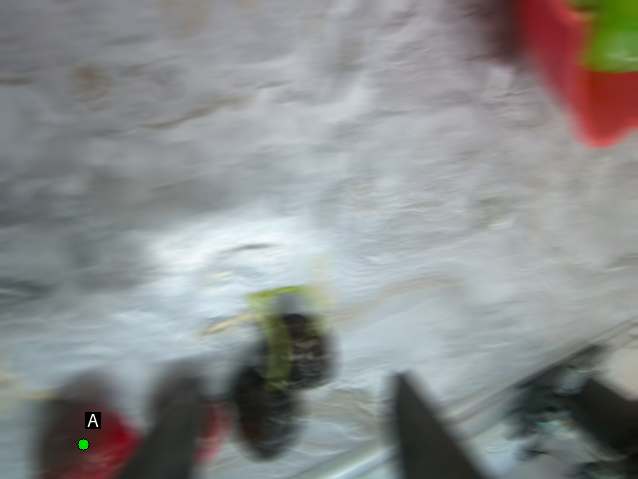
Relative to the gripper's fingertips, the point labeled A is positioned 6.5cm to the left, 2.6cm down and 0.4cm forward.
